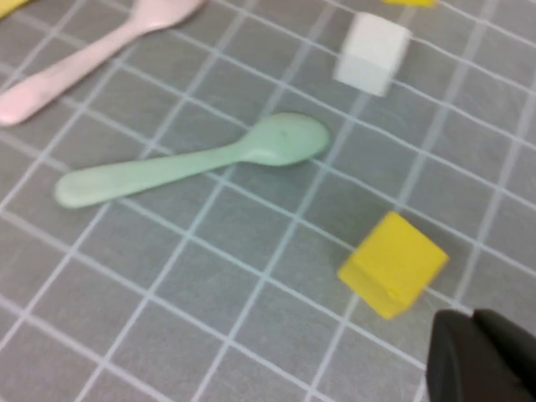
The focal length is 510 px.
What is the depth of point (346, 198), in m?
0.299
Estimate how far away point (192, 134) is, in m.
0.308
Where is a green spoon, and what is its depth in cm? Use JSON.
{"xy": [286, 138], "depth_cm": 29.5}
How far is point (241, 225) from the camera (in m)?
0.288
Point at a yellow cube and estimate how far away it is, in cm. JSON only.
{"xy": [397, 260], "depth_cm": 24.9}
